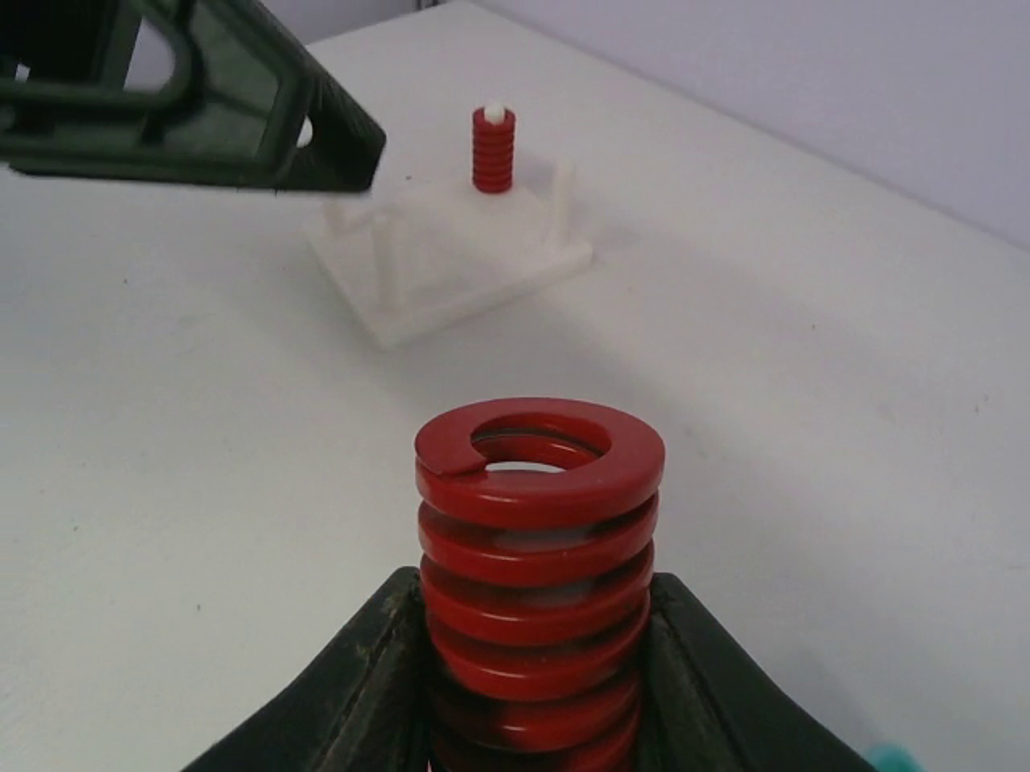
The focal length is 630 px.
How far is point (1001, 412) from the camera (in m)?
0.380
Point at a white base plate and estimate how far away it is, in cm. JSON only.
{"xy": [470, 250], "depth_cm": 42.8}
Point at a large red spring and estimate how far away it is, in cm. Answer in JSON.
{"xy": [538, 562], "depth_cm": 7.2}
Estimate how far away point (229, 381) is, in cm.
35.1
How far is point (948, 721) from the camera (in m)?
0.260
